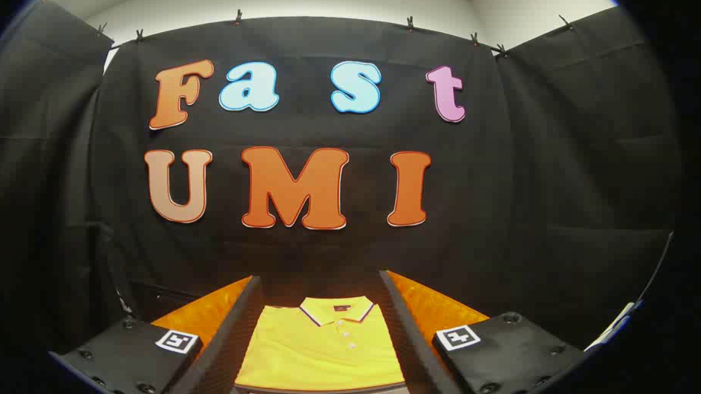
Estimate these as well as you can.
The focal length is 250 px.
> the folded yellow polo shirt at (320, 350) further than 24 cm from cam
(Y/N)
Y
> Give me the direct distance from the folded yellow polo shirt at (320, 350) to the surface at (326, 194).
58.6 cm
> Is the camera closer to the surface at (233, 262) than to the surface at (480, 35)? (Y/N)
Y
